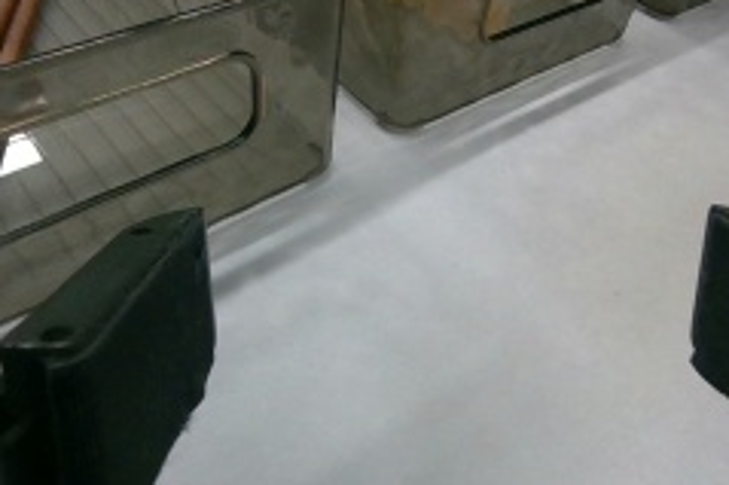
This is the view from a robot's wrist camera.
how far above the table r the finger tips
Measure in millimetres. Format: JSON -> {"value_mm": 78}
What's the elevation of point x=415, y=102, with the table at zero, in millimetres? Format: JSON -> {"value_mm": 16}
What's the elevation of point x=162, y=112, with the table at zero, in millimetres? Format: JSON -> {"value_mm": 47}
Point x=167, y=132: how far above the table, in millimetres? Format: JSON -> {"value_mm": 43}
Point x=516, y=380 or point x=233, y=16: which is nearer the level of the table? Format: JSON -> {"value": "point x=516, y=380"}
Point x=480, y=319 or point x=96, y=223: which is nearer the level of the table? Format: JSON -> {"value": "point x=480, y=319"}
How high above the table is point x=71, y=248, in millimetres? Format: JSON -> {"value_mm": 19}
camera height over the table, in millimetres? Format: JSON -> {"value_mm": 159}
